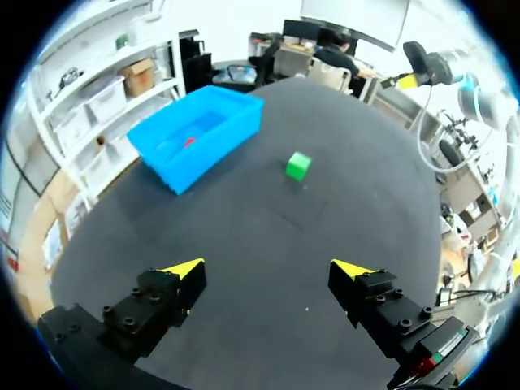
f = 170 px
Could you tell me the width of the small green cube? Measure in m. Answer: 0.032
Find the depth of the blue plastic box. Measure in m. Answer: 0.365
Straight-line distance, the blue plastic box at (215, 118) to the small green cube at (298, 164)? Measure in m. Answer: 0.242
